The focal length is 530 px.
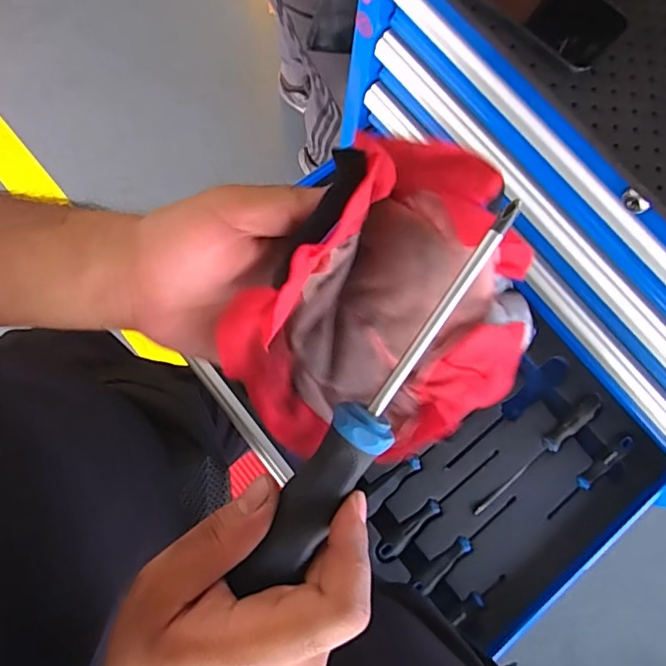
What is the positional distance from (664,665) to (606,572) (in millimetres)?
218

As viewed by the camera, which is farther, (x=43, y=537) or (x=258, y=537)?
(x=43, y=537)

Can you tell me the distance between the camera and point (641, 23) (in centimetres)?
44.9

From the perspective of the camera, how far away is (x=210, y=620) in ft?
0.65

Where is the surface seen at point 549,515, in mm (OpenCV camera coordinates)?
(265, 224, 653)

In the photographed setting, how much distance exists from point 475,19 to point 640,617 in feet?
4.66

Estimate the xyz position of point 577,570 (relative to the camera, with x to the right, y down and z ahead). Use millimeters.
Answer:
(286, 279, 625)

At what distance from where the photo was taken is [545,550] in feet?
2.10

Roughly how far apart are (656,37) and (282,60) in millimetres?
1097

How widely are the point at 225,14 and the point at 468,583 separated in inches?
73.59

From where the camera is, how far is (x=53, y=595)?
27.5 centimetres

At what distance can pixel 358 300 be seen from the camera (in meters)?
0.25

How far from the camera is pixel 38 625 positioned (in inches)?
10.23

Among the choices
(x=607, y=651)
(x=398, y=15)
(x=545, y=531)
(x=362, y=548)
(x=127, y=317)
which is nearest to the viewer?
(x=362, y=548)

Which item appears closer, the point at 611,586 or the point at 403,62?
the point at 403,62

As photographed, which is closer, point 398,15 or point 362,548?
point 362,548

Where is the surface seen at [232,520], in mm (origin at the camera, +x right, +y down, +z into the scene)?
(-41, 76, 216)

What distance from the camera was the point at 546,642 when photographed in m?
1.30

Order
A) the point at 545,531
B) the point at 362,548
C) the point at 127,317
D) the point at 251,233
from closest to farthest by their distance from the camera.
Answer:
the point at 362,548, the point at 251,233, the point at 127,317, the point at 545,531

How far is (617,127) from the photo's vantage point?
16.52 inches

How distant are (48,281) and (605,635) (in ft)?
4.93

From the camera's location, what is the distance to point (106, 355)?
537 mm

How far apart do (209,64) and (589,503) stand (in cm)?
182.9
